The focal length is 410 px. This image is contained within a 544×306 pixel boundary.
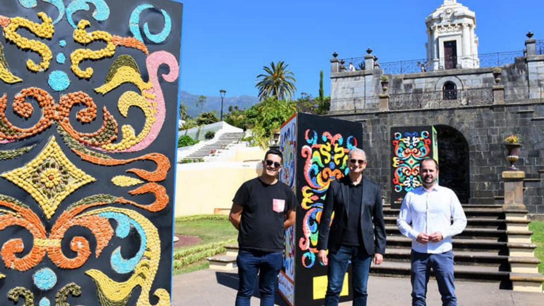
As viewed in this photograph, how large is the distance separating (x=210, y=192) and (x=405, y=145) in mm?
10641

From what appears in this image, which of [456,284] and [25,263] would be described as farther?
[456,284]

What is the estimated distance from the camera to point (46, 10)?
284 centimetres

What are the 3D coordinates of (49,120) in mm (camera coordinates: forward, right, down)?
(2830, -1548, -227)

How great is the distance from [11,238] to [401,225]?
316cm

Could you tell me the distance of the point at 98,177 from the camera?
9.63ft

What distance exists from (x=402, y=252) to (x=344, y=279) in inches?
104

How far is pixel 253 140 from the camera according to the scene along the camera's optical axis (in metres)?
28.0

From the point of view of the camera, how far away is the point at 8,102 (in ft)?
8.93

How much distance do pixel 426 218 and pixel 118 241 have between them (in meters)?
2.66

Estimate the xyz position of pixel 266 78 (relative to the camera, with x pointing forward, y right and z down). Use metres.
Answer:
(42.97, -0.55, -7.86)

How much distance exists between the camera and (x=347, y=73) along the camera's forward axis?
74.7ft

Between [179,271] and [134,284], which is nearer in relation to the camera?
[134,284]

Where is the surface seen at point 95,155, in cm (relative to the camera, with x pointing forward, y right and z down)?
(294, -127, 2)

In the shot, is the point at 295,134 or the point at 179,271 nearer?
the point at 295,134

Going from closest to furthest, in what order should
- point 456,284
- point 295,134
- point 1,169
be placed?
1. point 1,169
2. point 295,134
3. point 456,284

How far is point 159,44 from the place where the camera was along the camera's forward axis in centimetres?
319

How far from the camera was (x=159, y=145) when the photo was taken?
314 cm

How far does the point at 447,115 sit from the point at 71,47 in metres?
16.6

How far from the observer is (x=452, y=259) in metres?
3.72

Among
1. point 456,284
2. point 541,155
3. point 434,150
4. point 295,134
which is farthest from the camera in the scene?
point 541,155

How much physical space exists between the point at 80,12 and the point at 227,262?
5.47 meters

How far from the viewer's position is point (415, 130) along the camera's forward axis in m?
9.83
